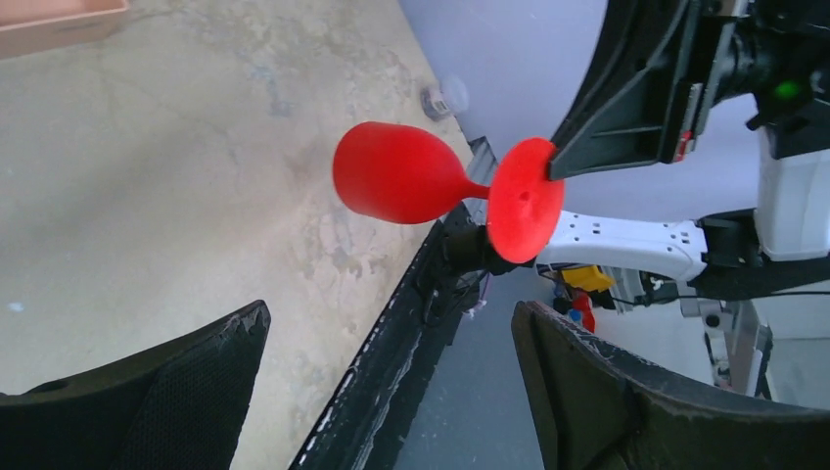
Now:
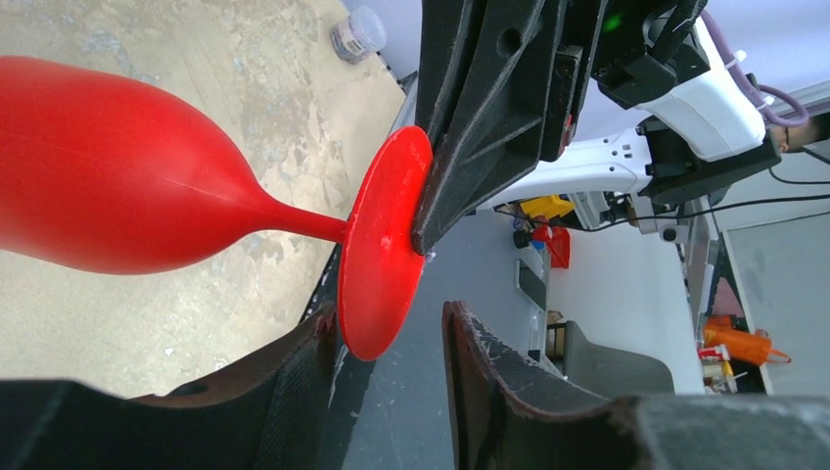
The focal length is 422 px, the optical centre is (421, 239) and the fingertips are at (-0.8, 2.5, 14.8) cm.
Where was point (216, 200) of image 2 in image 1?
[437, 176]
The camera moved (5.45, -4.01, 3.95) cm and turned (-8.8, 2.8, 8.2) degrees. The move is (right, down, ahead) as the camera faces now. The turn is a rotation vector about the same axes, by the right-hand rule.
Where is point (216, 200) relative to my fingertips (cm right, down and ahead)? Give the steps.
In image 1: (437, 176)
Lens distortion: small
Corrected for the turn = (437, 176) rotated by (8.8, -2.8, -8.2) degrees = (402, 108)
Disparity in x = 402 − 216 = 186 px
Pixels from centre = 402 − 421 = -19 px
Depth = (focal length × move right − pixels from centre × move ahead) ÷ disparity = (422 × 5.45 − (-19) × 3.95) ÷ 186 = (2299.9 − (-75.05)) ÷ 186 = 2374.95 ÷ 186 = 12.8 cm
Right of the camera = (x − centre x) × depth ÷ focal length = (216 − 421) × 12.8 ÷ 422 = -6.2 cm
Down from the camera = (y − centre y) × depth ÷ focal length = (200 − 239) × 12.8 ÷ 422 = -1.2 cm
From the fingertips = (right, down, depth) − fingertips = (-6.2, -1.2, 12.8) − (-0.8, 2.5, 14.8) = (-5.4, -3.7, -2.0) cm
Is that point where the fingertips would close? no
